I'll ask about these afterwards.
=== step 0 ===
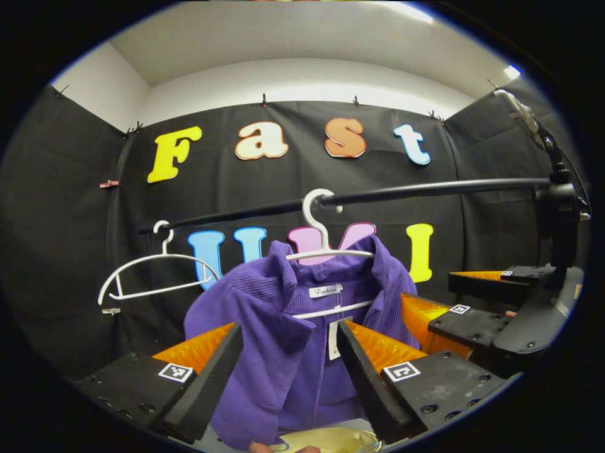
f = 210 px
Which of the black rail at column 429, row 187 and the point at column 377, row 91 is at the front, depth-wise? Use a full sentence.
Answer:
The black rail at column 429, row 187 and the point at column 377, row 91 differ in depth, and the closer of them is the black rail at column 429, row 187.
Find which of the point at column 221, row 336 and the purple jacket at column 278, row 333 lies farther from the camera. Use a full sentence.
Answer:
From the camera's viewpoint, the farther of the point at column 221, row 336 and the purple jacket at column 278, row 333 is the purple jacket at column 278, row 333.
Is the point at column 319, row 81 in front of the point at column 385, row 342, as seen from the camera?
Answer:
no
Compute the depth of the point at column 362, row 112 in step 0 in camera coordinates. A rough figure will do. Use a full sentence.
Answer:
The distance from the camera to the point at column 362, row 112 in step 0 is 88 centimetres.
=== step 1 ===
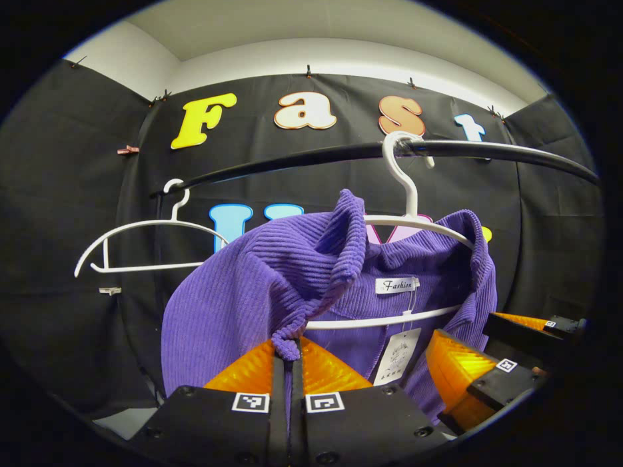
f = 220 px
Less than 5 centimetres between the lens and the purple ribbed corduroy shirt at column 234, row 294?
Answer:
no
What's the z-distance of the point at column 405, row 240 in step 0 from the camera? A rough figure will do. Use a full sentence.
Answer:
The point at column 405, row 240 in step 0 sits 78 centimetres from the camera.
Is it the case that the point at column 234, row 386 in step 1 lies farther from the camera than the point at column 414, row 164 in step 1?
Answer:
no
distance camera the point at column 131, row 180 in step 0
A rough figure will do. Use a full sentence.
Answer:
From the lens, the point at column 131, row 180 in step 0 is about 73 centimetres away.
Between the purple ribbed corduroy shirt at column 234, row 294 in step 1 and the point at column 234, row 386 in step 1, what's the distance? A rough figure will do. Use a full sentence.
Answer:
The direct distance between the purple ribbed corduroy shirt at column 234, row 294 in step 1 and the point at column 234, row 386 in step 1 works out to 7 centimetres.
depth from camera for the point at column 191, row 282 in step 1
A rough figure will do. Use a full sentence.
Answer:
The point at column 191, row 282 in step 1 sits 13 centimetres from the camera.
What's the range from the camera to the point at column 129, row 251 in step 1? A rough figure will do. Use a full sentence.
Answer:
The image puts the point at column 129, row 251 in step 1 at a depth of 66 centimetres.
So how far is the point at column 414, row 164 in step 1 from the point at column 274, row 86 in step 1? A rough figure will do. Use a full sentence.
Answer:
In the real scene, the point at column 414, row 164 in step 1 and the point at column 274, row 86 in step 1 are separated by 70 centimetres, point to point.
